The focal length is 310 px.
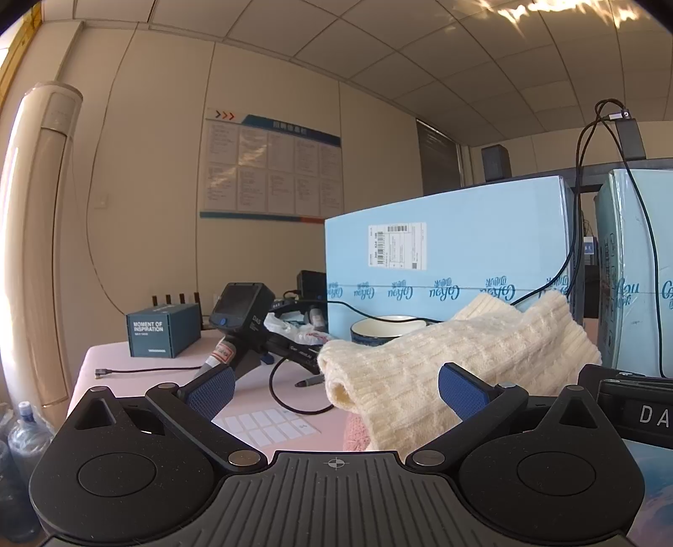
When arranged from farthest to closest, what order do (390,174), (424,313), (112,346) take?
1. (390,174)
2. (112,346)
3. (424,313)

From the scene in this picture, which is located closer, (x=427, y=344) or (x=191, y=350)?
(x=427, y=344)

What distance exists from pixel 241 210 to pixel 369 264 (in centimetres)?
168.6

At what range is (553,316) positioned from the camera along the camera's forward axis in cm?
23.0

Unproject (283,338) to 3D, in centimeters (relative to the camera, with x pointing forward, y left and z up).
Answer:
(45.1, 8.0, -7.0)

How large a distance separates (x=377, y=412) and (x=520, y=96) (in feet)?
12.066

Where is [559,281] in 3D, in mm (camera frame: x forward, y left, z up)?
(314, -269, 11)

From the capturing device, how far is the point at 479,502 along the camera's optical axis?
1.80 inches

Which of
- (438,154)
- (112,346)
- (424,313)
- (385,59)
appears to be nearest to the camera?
(424,313)

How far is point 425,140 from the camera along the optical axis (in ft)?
11.316

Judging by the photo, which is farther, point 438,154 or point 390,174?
point 438,154

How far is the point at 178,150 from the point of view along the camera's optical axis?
1702 millimetres

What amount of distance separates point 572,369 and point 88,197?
6.890 ft

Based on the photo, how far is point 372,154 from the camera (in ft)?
9.274

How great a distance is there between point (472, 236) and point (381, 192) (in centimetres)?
264.7

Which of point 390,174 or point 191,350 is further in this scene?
point 390,174

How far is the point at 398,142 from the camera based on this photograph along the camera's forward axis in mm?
3085

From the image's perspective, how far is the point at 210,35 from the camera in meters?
1.646

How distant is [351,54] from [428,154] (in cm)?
172.1

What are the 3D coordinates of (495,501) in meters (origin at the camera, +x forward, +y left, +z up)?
(0.045, -0.030, -0.041)

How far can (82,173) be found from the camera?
1.297 metres

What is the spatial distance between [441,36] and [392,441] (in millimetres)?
2741

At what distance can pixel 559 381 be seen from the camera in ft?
0.667
